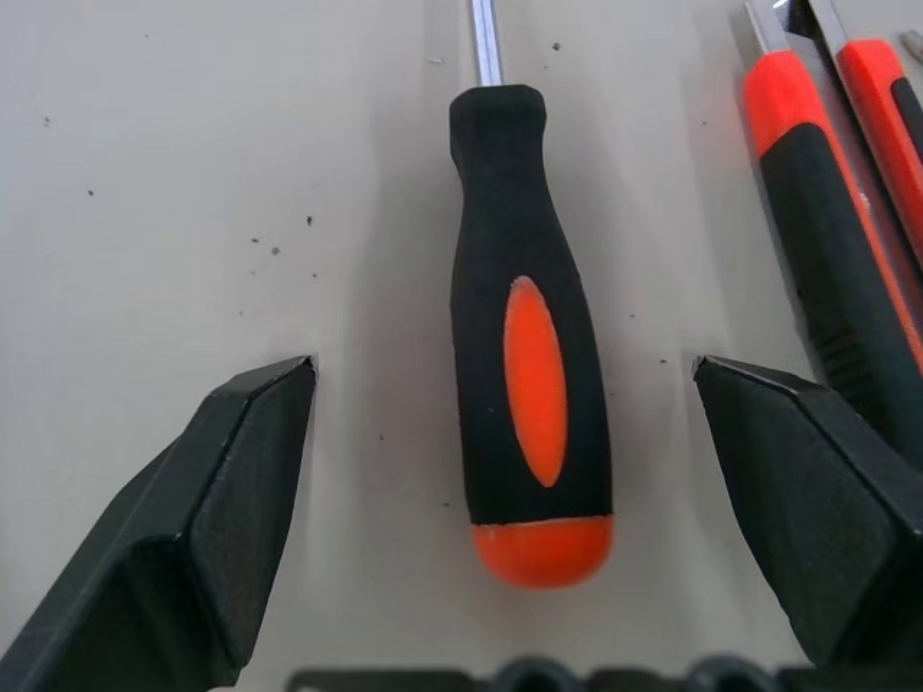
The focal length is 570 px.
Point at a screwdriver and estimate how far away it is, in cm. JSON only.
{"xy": [534, 424], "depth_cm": 8.5}
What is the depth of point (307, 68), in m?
0.121
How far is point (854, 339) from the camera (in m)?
0.096
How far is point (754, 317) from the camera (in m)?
0.108
